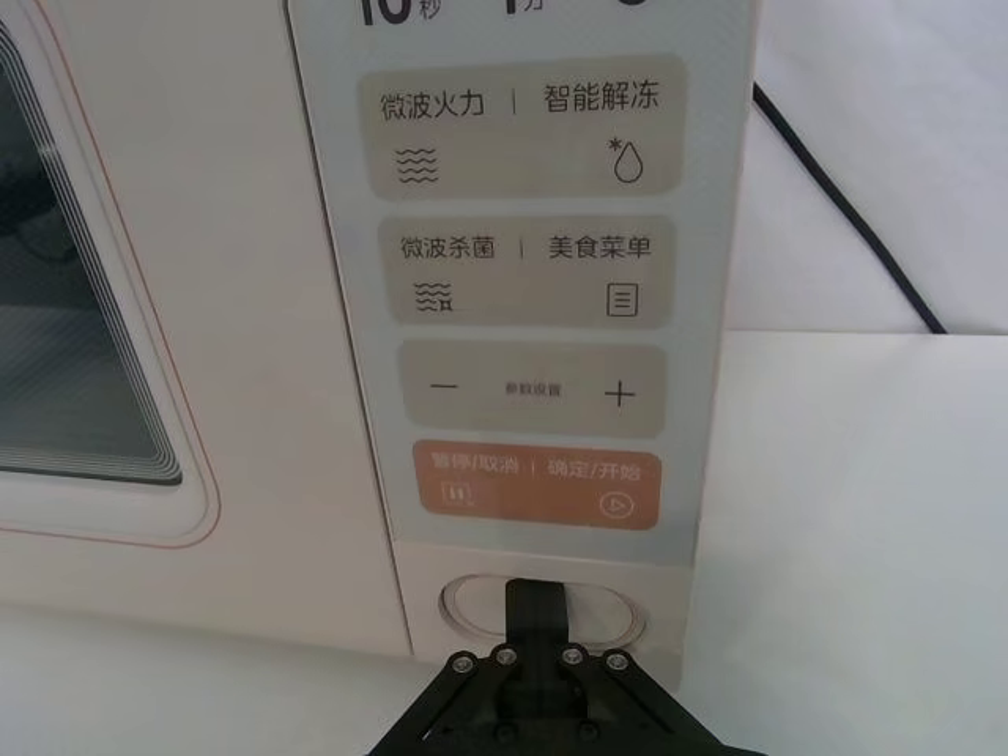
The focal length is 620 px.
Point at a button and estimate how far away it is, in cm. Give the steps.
Position in the image: (572, 389)
Edges: (404, 385), (665, 392)
Size in pixels = sqrt((665 - 404)^2 + (392 - 385)^2) = 261 px
Physical size ≈ 5.8 cm
Distance = focal length * physical size / size in pixels = 620 * 5.8 / 261 = 13.8 cm
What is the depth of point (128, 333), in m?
0.156
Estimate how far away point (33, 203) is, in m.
0.145
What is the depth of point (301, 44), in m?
0.111
